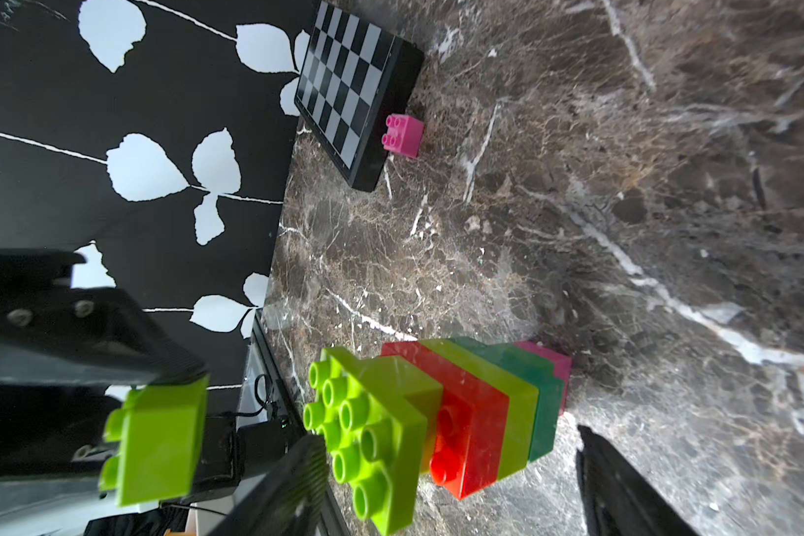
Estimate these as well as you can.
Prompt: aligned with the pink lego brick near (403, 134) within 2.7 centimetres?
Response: no

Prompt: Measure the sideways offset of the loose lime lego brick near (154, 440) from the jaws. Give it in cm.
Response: Should be 10.3 centimetres to the left.

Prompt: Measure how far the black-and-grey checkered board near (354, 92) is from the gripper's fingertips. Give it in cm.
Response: Estimated at 36.2 centimetres.

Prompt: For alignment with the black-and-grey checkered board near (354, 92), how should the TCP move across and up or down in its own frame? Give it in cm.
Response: Shift 10.7 centimetres to the left and 7.8 centimetres up.

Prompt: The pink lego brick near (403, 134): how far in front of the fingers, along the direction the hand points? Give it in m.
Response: I'd say 0.253 metres.

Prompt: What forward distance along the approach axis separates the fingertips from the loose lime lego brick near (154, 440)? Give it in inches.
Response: About 0.5 inches along the axis.

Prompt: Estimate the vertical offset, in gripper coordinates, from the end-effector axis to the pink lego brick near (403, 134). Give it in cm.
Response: The gripper's vertical error to the pink lego brick near (403, 134), expressed in its own frame, is 4.8 centimetres up.

